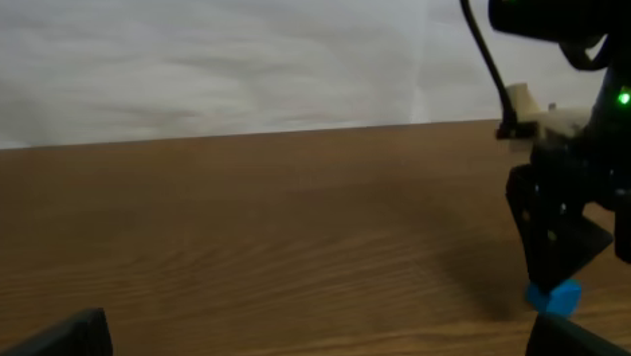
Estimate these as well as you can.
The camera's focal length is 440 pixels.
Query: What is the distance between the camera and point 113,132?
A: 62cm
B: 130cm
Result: A
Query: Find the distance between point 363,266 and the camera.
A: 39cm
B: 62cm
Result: A
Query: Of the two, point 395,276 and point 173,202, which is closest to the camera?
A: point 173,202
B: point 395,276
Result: B
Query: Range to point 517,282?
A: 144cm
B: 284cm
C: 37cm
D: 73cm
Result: C
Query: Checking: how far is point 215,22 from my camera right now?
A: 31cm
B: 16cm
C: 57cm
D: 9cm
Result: C
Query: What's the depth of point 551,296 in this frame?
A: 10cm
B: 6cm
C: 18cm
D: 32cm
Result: D
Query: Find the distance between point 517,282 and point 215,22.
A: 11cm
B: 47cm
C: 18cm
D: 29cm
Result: B
